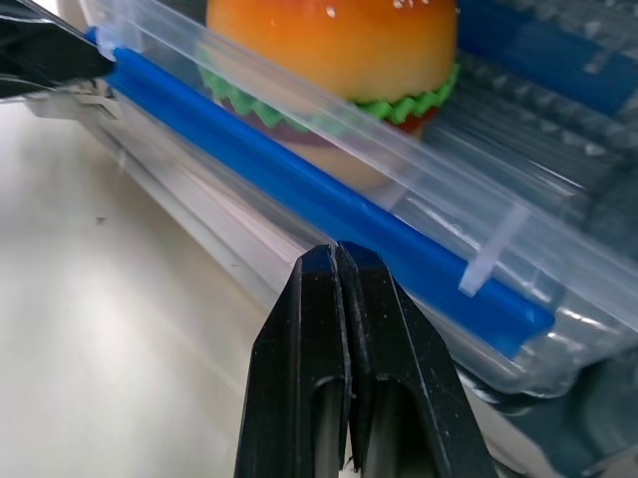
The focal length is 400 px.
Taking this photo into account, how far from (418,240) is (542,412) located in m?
0.05

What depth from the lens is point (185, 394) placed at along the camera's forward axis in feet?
0.48

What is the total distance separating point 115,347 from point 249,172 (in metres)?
0.09

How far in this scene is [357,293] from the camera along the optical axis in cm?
7.0

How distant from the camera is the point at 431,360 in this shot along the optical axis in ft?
0.20

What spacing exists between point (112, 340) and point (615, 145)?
0.26 m

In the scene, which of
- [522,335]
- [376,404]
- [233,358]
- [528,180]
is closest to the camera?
[376,404]

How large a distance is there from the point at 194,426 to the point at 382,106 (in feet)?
0.42

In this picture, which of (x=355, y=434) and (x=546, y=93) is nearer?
(x=355, y=434)

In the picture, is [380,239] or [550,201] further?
[550,201]

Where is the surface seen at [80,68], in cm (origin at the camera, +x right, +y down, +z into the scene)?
(-7.5, -5.5, 12.5)

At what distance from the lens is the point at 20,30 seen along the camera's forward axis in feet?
0.36

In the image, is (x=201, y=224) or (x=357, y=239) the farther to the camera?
(x=201, y=224)

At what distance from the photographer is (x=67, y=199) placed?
202 millimetres

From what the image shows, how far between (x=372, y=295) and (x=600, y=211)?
0.18 meters

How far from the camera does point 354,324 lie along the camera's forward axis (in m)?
0.07

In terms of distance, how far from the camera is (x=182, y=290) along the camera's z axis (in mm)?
178

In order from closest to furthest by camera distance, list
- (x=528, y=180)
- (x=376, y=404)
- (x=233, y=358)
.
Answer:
(x=376, y=404) → (x=233, y=358) → (x=528, y=180)

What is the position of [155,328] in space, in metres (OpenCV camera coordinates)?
(-0.066, 0.037, 0.162)

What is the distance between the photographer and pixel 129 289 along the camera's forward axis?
0.17 metres

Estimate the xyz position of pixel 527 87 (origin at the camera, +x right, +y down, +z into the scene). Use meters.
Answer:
(0.121, -0.085, 0.221)

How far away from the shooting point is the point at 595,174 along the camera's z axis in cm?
20.5

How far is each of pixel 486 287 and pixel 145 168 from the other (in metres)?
0.15
